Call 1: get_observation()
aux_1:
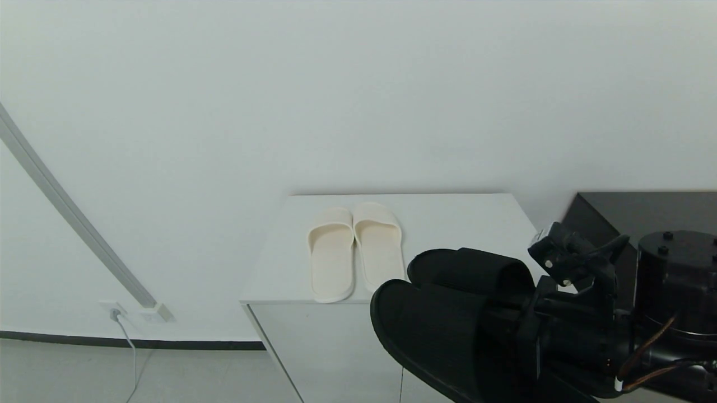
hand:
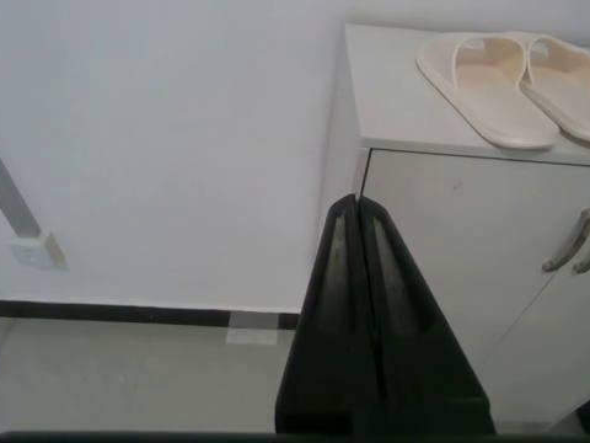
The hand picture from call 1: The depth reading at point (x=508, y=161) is 297 mm.
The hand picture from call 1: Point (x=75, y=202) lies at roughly 674 mm from the camera.
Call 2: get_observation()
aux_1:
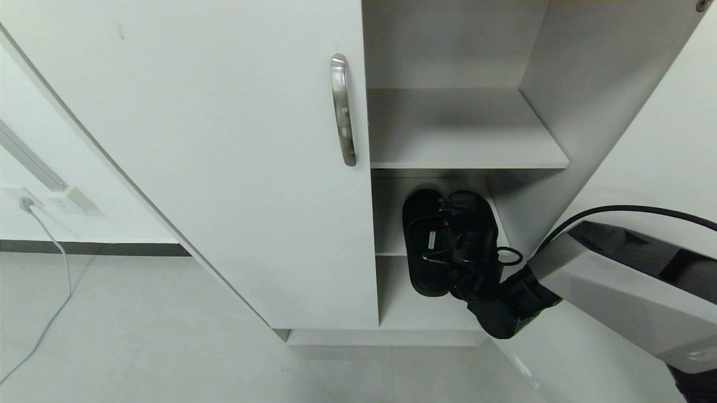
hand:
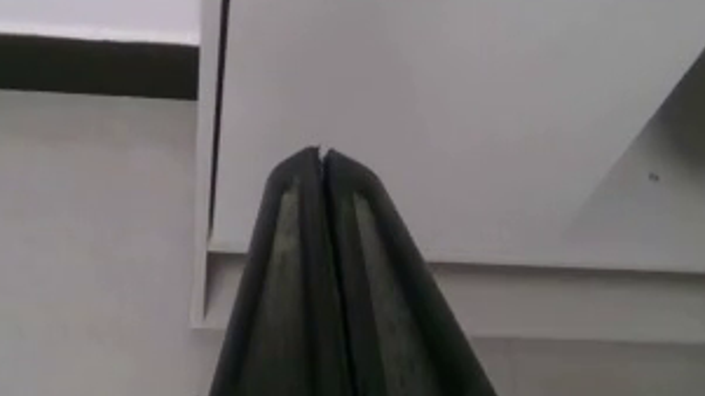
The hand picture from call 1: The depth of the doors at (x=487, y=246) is 363 mm.
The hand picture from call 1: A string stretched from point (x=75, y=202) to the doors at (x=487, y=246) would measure 625 mm.
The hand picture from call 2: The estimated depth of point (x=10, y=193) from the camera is 589 mm.
